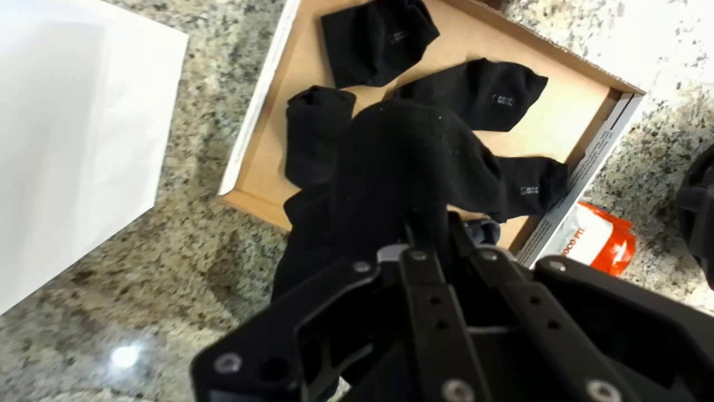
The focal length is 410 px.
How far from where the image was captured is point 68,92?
0.308 meters

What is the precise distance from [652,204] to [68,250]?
0.687 metres

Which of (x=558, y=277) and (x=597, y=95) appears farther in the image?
(x=597, y=95)

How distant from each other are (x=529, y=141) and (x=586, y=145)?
0.074 meters

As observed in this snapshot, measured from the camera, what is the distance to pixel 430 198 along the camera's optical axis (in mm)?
153

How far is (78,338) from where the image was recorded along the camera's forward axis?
48.0 centimetres

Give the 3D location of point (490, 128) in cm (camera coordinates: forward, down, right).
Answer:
(50.5, -9.0, 16.2)

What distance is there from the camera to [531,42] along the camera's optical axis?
18.45 inches

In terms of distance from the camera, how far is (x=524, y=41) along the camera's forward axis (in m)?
0.472

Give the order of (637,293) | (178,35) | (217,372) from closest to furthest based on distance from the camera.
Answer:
(217,372), (637,293), (178,35)

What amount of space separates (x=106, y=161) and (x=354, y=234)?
0.338 meters

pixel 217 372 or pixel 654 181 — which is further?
pixel 654 181

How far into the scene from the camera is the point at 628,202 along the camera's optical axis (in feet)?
1.805

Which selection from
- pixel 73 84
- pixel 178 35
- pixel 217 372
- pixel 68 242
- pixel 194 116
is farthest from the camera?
pixel 194 116

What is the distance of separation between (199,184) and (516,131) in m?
0.410

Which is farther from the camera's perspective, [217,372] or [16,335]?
[16,335]

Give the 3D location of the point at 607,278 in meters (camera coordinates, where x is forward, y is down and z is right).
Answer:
(0.116, 0.022, 0.070)

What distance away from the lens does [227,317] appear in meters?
0.543

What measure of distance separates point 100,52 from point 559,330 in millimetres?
376

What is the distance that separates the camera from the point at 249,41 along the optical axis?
0.476m

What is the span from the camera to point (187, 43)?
476 millimetres

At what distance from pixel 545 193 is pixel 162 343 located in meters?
0.509

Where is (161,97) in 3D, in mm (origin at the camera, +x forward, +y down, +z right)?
(457, -116, -221)
